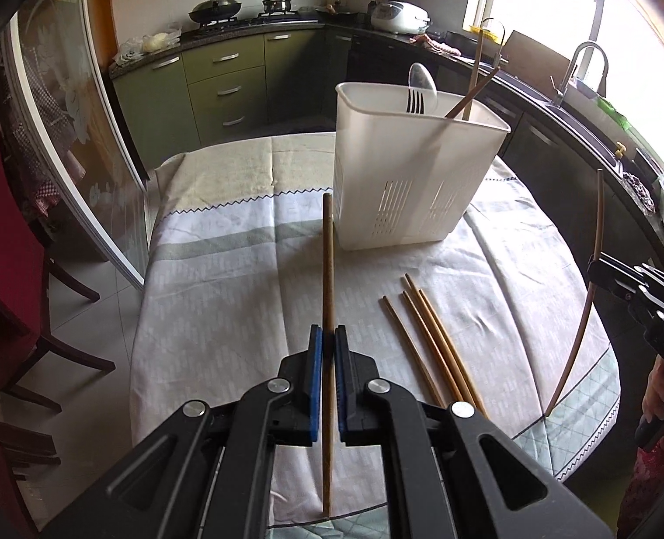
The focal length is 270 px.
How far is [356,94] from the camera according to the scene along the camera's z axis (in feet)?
0.61

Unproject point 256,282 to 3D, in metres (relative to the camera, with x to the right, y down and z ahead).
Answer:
(-0.073, 0.013, 0.255)

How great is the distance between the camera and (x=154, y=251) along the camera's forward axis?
26.2cm

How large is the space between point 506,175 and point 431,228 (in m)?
0.28

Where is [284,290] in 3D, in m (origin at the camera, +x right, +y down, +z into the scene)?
(-0.045, 0.020, 0.253)

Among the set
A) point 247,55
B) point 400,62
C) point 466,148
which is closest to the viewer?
point 466,148

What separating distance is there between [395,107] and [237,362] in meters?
0.26

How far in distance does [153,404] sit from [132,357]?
2.11 inches

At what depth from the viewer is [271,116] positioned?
154.6 centimetres

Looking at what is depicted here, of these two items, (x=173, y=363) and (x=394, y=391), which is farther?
(x=173, y=363)

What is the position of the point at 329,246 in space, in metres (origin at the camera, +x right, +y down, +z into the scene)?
(-0.001, -0.012, 0.143)

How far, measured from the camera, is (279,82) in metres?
1.36

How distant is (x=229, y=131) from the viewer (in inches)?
57.89

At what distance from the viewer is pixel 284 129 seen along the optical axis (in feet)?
5.43

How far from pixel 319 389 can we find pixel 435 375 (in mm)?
174

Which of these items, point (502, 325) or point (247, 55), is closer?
point (502, 325)

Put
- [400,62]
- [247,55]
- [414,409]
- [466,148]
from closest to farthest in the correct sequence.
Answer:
[414,409]
[466,148]
[400,62]
[247,55]

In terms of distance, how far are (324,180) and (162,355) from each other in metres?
0.28

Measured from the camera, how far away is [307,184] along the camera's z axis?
1.103 feet

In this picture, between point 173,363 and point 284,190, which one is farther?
point 284,190

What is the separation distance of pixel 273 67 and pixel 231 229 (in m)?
1.52

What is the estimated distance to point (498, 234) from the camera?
12.33 inches

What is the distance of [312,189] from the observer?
1.087 feet
